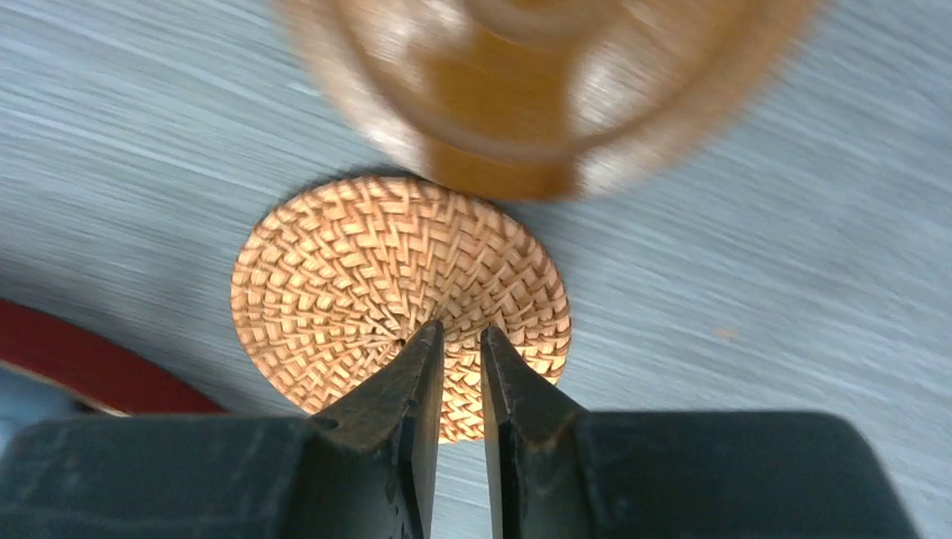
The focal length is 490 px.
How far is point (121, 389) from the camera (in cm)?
15.8
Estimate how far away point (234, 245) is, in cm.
14.5
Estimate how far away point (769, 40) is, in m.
0.094
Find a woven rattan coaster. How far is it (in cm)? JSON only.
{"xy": [382, 255], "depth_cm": 13.6}
